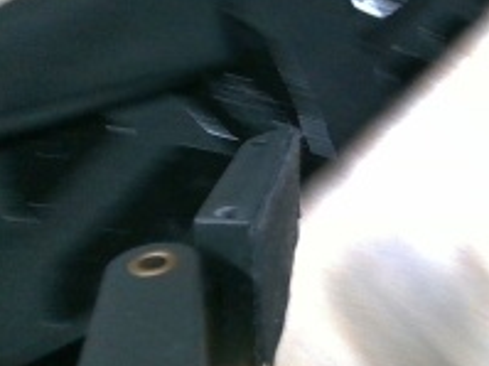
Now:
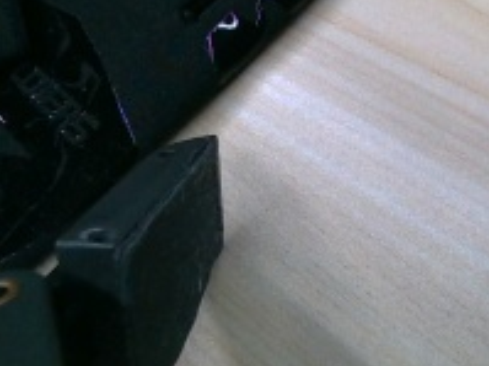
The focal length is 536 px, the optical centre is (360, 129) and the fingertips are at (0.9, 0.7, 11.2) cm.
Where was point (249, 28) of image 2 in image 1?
[408, 57]
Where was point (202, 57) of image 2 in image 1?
[370, 82]
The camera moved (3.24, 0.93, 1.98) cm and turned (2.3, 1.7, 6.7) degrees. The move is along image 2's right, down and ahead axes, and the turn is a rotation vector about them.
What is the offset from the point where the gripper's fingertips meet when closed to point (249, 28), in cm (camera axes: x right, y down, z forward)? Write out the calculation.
Match in image 1: (408, 57)
Lens distortion: small
Without the rotation = (408, 57) rotated by (-2.3, -1.7, -6.7) degrees = (384, 75)
Shift in x = 384 - 249 = 135 px
Pixels from centre = 384 - 360 = 24 px
Depth = (focal length × move right - pixels from centre × move ahead) / shift = (536 × 3.24 - 24 × 1.98) / 135 = (1736.64 - 47.52) / 135 = 1689.12 / 135 = 12.5 cm
Right of the camera = (x - centre x) × depth / focal length = (249 - 360) × 12.5 / 536 = -2.6 cm
Down from the camera = (y - centre y) × depth / focal length = (28 - 129) × 12.5 / 536 = -2.4 cm
From the fingertips = (right, down, depth) - fingertips = (-2.6, -2.4, 12.5) - (0.9, 0.7, 11.2) = (-3.5, -3.1, 1.3) cm
Between the fingers? no
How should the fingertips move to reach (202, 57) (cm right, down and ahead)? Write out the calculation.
Match in image 1: (370, 82)
Lens distortion: small
Without the rotation = (370, 82) rotated by (-2.3, -1.7, -6.7) degrees = (350, 104)
Shift in x = 350 - 202 = 148 px
Pixels from centre = 350 - 360 = -10 px
Depth = (focal length × move right - pixels from centre × move ahead) / shift = (536 × 3.24 - (-10) × 1.98) / 148 = (1736.64 - (-19.8)) / 148 = 1756.44 / 148 = 11.9 cm
Right of the camera = (x - centre x) × depth / focal length = (202 - 360) × 11.9 / 536 = -3.5 cm
Down from the camera = (y - centre y) × depth / focal length = (57 - 129) × 11.9 / 536 = -1.6 cm
From the fingertips = (right, down, depth) - fingertips = (-3.5, -1.6, 11.9) - (0.9, 0.7, 11.2) = (-4.4, -2.3, 0.7) cm
Between the fingers? no
